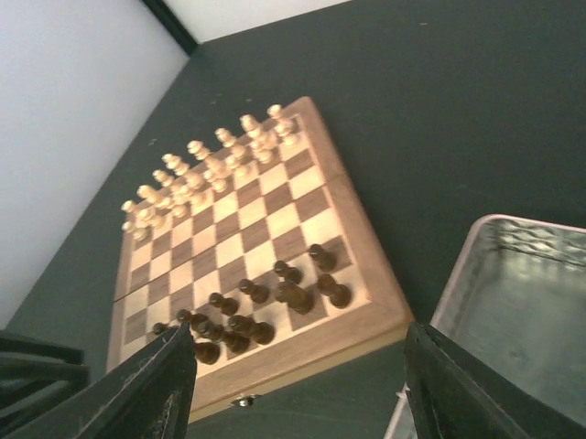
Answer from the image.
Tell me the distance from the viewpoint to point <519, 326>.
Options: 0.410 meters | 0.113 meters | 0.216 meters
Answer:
0.216 meters
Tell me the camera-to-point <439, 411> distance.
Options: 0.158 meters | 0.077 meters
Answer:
0.077 meters
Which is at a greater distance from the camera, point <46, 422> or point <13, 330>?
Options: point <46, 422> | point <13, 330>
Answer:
point <13, 330>
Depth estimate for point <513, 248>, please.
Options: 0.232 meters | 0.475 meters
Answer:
0.232 meters
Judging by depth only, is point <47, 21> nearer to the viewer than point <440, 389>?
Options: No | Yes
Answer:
No
